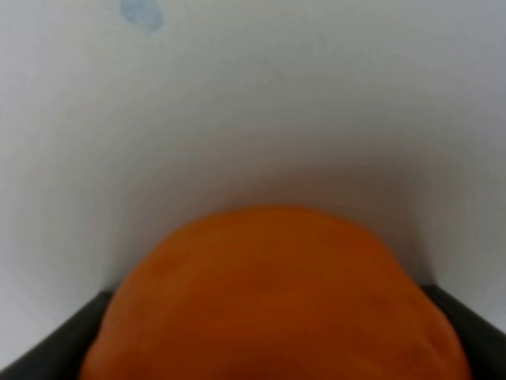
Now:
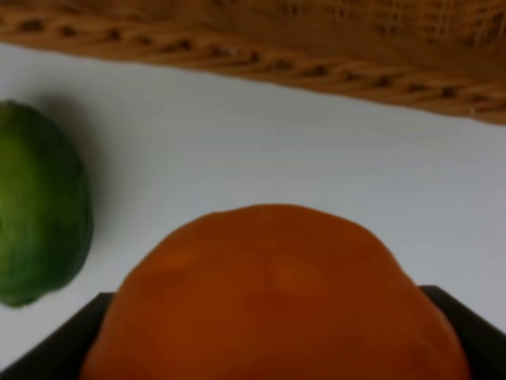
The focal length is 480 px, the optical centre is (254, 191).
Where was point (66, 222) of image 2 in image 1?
out of view
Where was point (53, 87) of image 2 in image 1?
out of view
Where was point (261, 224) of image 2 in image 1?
moved
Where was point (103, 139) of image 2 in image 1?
out of view
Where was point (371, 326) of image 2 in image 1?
on the gripper
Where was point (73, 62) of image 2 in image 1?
out of view
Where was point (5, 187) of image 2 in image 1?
out of view
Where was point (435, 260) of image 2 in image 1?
out of view
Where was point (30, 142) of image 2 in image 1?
out of view
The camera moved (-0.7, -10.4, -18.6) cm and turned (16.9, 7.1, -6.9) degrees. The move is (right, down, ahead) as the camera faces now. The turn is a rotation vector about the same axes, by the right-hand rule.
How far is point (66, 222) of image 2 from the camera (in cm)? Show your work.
Same point in image 1: out of view, so can't triangulate
Depth by eye ≈ 21.6 cm
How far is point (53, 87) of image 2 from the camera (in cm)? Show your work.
Same point in image 1: out of view, so can't triangulate
Depth by eye ≈ 25.3 cm
